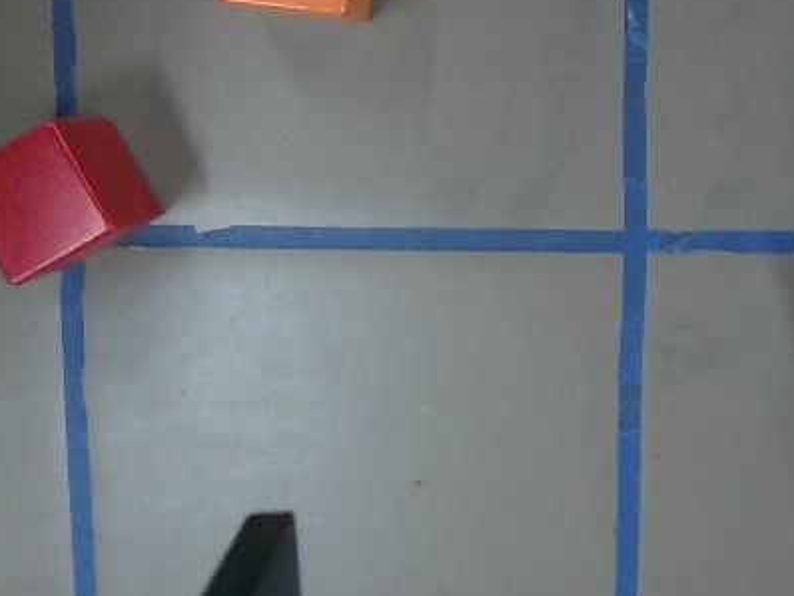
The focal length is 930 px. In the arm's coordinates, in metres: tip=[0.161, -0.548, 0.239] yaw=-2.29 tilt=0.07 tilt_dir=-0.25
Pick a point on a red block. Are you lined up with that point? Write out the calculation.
Red block: pixel (54, 194)
Going straight down, the gripper lands at: (553, 301)
Offset right in the picture ≈ -0.188 m
Offset up in the picture ≈ 0.054 m
Picture right, in the arm's axes = (cos(yaw), sin(yaw)) = (cos(-2.29), sin(-2.29)) = (-0.659, -0.752)
Picture up, in the arm's axes = (-sin(yaw), cos(yaw)) = (0.752, -0.659)
Move = offset right × picture right + offset up × picture up = -0.188 × (-0.659, -0.752) + 0.054 × (0.752, -0.659) = (0.165, 0.106) m
New position = tip + move = (0.161, -0.548) + (0.165, 0.106) = (0.326, -0.442) m
Distance to move = √(0.165² + 0.106²) = 0.196 m
Lined up (within 0.02 m)? 0.196 ≥ 0.02, so no
